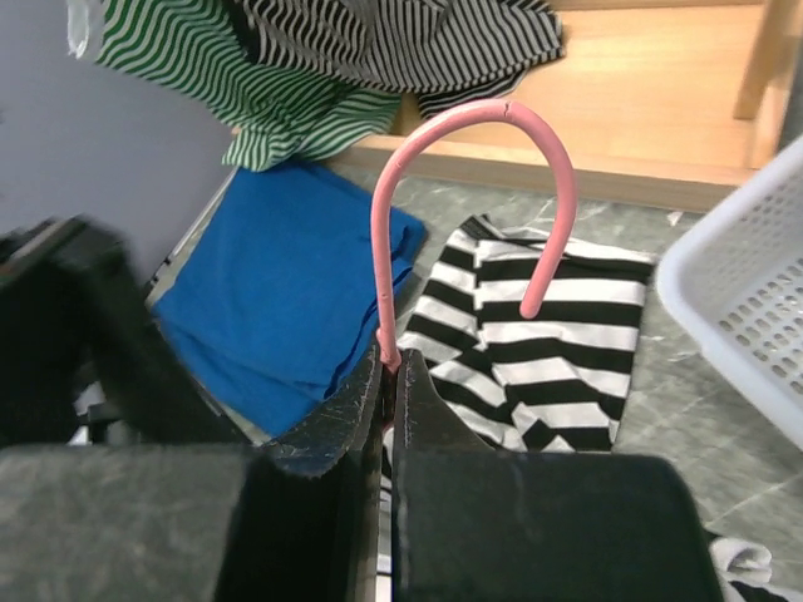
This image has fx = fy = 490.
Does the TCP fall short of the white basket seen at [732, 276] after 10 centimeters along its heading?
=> Yes.
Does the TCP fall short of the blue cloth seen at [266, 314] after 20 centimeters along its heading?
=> Yes.
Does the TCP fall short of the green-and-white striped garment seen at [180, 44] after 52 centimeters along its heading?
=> No.
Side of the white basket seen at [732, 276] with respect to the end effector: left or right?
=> For alignment with the white basket seen at [732, 276], the direction of travel is right.
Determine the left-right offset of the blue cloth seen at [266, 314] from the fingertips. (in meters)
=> Taken left-right from the claw, the blue cloth seen at [266, 314] is located 0.154 meters to the left.
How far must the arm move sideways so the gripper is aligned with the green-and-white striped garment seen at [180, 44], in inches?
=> The lateral offset of the green-and-white striped garment seen at [180, 44] from the gripper fingertips is 8.1 inches to the left.
